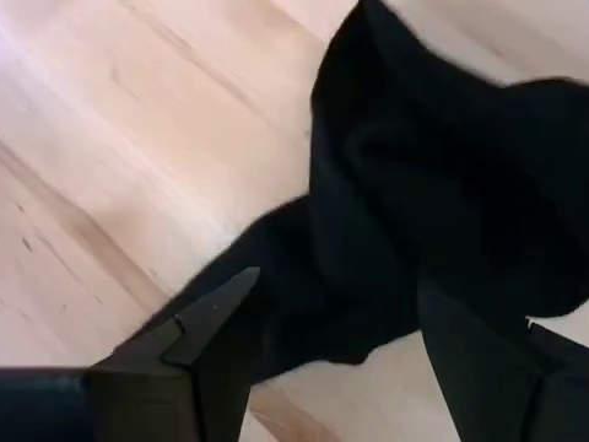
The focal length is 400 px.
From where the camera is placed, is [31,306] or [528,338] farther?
[31,306]

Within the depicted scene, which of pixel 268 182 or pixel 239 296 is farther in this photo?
pixel 268 182

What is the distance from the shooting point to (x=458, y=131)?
152 mm

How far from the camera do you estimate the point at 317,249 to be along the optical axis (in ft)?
0.496

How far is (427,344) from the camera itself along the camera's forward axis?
3.80 inches

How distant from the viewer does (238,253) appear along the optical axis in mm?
157

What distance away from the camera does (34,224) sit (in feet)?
0.558

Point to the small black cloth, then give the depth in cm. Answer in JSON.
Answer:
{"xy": [457, 209], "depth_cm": 14.8}

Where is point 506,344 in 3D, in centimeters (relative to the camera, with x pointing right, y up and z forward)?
(3.5, -2.1, 6.4)

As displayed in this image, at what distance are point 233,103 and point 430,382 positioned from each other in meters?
0.138

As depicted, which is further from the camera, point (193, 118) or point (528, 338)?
point (193, 118)

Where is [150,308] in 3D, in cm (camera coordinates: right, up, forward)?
(-5.7, -3.5, 15.9)

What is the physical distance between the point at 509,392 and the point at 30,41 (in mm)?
232

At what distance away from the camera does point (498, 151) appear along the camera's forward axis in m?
0.150

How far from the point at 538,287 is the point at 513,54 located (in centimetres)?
10.1

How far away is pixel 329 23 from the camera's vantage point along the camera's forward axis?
180 mm

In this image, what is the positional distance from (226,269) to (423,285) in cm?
8.2

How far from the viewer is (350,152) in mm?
153
